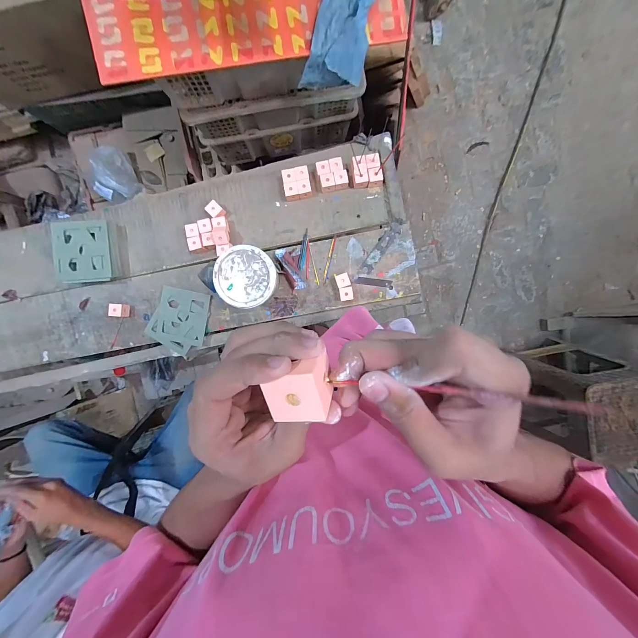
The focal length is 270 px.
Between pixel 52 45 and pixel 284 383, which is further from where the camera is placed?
pixel 52 45

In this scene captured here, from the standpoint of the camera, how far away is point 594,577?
0.176 metres

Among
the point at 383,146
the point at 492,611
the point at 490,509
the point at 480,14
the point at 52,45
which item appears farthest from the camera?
the point at 480,14

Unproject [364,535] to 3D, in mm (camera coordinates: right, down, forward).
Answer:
(29, 138, 173)

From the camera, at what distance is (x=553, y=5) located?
123.8cm

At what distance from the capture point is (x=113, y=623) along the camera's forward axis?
0.693ft

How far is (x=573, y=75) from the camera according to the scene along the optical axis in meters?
1.285

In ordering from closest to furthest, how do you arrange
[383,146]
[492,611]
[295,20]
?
1. [492,611]
2. [295,20]
3. [383,146]

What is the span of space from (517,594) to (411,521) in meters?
0.055

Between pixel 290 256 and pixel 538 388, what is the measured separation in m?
1.096

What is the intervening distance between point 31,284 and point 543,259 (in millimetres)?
1968

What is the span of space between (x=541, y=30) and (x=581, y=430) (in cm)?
173.0

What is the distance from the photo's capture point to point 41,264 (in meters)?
0.733

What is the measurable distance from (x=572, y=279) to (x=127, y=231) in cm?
184.1

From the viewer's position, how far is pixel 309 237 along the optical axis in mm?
676

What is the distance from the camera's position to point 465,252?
52.61 inches

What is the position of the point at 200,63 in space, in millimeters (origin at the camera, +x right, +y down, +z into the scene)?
(-233, -499, 533)

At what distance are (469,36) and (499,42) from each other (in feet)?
0.476

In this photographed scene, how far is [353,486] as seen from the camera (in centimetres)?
21.3

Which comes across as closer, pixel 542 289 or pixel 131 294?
pixel 131 294

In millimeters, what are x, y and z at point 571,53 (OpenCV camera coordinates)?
(1182, -1240, 1275)

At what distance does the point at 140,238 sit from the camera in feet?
2.266
